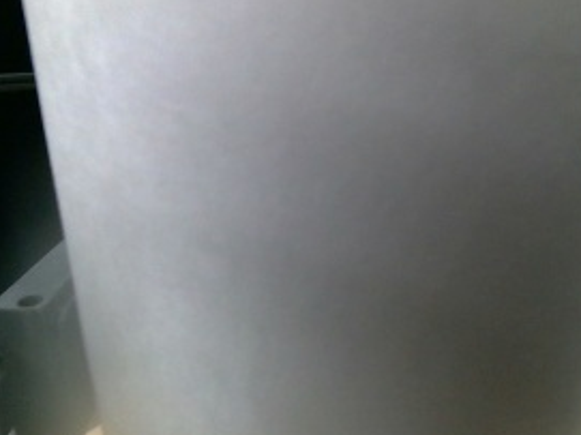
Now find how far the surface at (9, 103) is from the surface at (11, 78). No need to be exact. Around 6 cm.
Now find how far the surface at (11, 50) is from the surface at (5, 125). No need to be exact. Around 18 cm.
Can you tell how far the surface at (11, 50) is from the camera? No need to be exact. 107 cm from the camera.
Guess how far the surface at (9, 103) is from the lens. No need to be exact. Its depth is about 109 cm.
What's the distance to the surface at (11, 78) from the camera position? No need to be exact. That's 108 cm.
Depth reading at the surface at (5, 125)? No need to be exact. It's roughly 109 cm from the lens.
